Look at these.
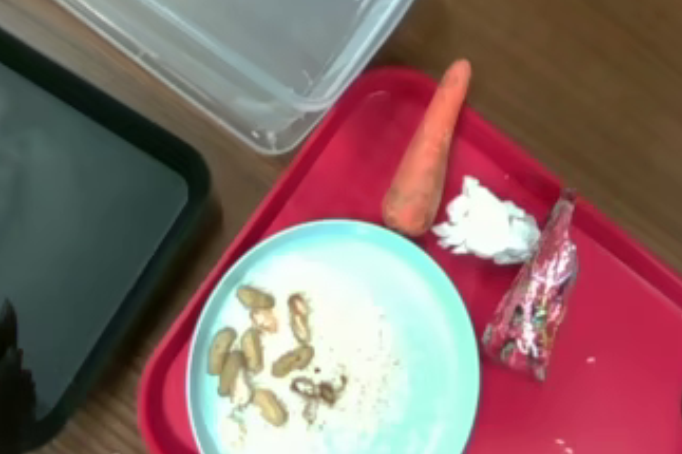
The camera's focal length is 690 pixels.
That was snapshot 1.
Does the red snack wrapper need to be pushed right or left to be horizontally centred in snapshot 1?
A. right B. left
B. left

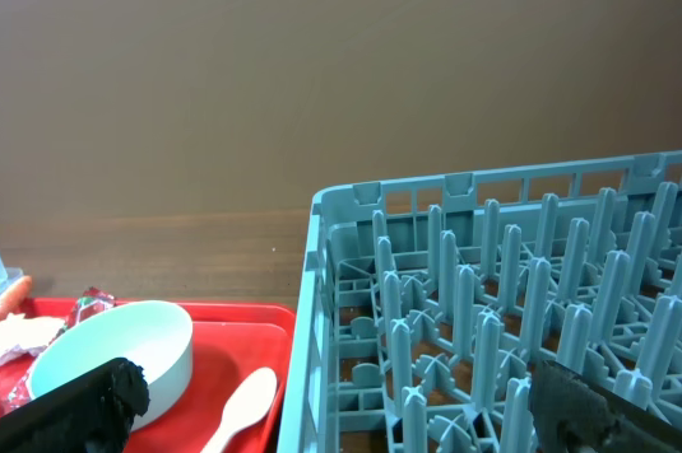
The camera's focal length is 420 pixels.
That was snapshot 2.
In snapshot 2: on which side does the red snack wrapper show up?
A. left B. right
A. left

